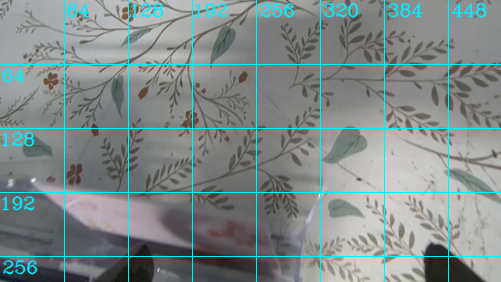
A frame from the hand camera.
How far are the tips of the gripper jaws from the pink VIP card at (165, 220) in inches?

1.7

